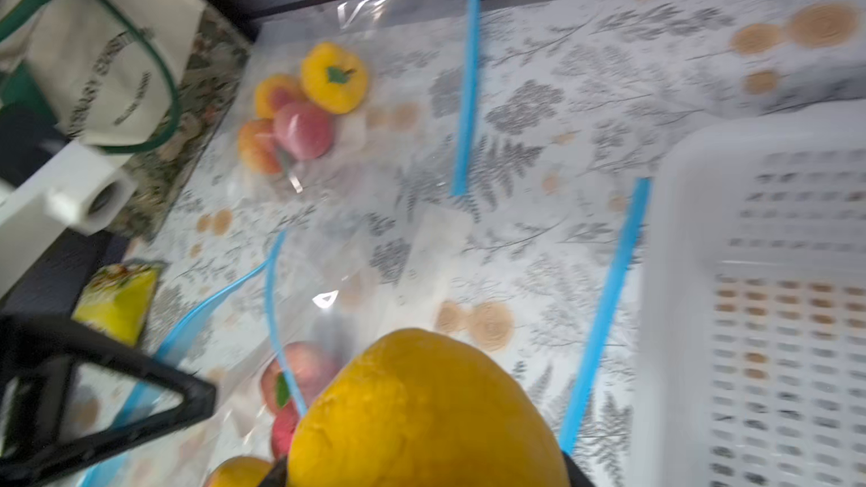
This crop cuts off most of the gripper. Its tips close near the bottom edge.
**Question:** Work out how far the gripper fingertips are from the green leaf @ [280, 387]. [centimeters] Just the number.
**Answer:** 28.9

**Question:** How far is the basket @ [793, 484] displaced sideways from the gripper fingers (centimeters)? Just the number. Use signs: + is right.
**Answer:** 21.8

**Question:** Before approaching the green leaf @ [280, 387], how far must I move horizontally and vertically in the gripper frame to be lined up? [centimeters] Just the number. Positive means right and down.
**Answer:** -12.9, 16.7

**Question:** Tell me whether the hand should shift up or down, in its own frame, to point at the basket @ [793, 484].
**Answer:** down

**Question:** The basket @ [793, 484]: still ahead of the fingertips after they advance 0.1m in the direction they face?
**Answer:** no

